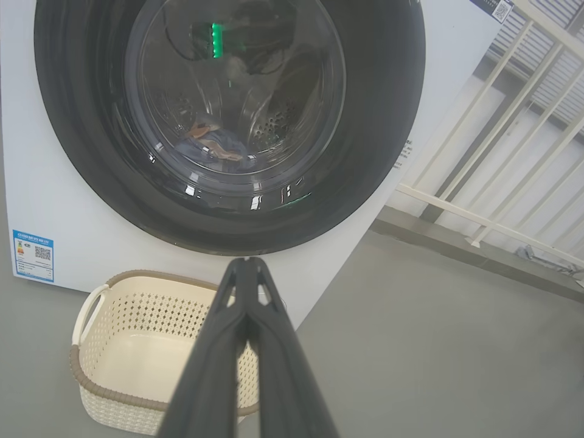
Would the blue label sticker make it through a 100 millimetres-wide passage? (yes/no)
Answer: yes
